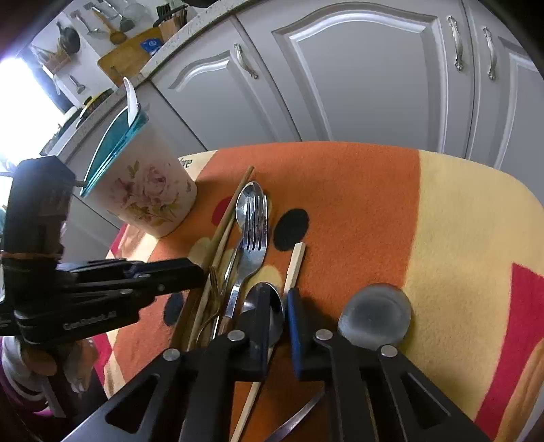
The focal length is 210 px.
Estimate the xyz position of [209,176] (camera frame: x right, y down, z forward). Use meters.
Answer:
(-0.082, -0.082, 0.251)

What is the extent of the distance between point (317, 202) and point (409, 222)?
0.07m

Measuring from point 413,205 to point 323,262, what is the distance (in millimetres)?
78

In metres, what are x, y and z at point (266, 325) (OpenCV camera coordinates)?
(-0.003, 0.037, 0.086)

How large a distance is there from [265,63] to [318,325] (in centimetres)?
51.0

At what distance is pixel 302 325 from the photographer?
0.08 meters

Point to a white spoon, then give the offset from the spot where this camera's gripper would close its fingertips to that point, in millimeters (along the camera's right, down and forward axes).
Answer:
(131, 99), offset (-146, -181, 10)

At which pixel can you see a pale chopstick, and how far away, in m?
(294,265), 0.136 m

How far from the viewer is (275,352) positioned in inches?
4.55

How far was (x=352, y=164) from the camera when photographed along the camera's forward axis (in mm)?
163

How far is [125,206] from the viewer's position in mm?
173

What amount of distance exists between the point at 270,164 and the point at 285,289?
5.33 inches

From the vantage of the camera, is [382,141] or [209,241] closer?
[209,241]

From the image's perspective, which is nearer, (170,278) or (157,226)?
(170,278)

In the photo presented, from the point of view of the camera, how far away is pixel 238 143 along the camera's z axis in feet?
2.20

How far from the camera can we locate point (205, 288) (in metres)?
0.16

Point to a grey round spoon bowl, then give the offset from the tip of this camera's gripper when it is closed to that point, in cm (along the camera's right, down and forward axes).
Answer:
(374, 316), offset (5.4, 0.5, -2.9)

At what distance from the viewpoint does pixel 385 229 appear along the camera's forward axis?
12.5 cm

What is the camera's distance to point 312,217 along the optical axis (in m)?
0.15

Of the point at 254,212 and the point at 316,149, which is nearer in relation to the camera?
the point at 254,212
